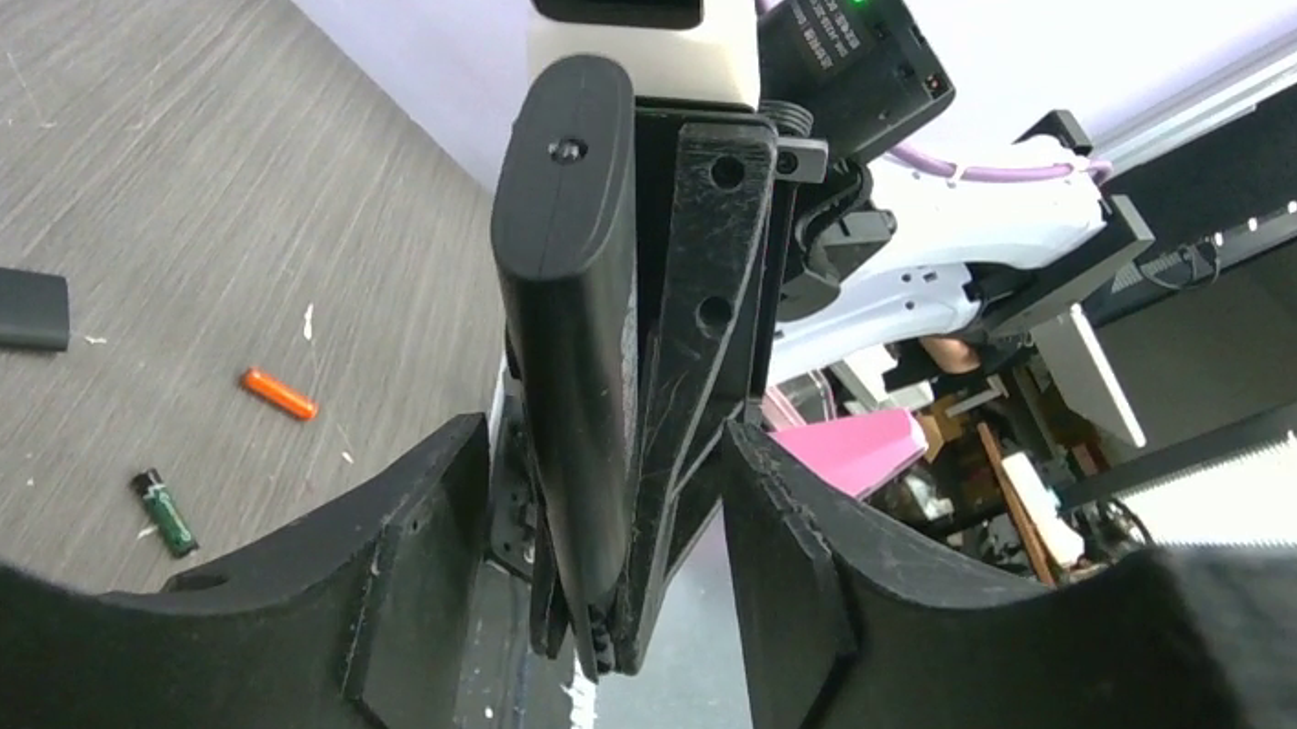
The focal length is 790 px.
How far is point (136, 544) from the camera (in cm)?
34.6
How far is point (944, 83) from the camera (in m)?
0.250
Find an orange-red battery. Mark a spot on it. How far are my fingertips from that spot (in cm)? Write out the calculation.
Where the fingertips would meet: at (598, 429), depth ≈ 14.9 cm
Orange-red battery: at (268, 385), depth ≈ 43.2 cm
Forward = object depth - fingertip depth = 43.2 - 14.9 = 28.3 cm
Right of the fingertips ≈ -18.7 cm
Down from the fingertips ≈ 1.1 cm
Distance = sqrt(forward^2 + right^2 + down^2) = sqrt(28.3^2 + (-18.7)^2 + 1.1^2) = 33.9 cm
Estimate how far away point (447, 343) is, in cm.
59.4
